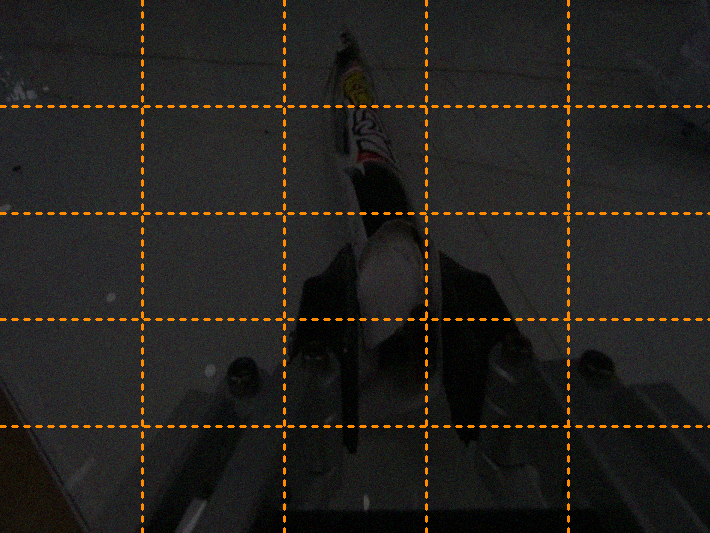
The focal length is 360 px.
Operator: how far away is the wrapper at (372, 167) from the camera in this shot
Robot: 15.1 cm
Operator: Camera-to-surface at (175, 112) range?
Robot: 24.0 cm
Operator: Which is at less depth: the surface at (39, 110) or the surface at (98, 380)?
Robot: the surface at (98, 380)
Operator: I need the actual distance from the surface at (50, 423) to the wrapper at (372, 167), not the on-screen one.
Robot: 12.5 cm
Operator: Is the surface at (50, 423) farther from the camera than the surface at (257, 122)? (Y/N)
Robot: N
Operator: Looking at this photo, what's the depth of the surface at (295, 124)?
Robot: 21.9 cm
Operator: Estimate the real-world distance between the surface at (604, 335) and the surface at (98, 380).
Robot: 15.7 cm
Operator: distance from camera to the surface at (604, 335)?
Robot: 11.1 cm
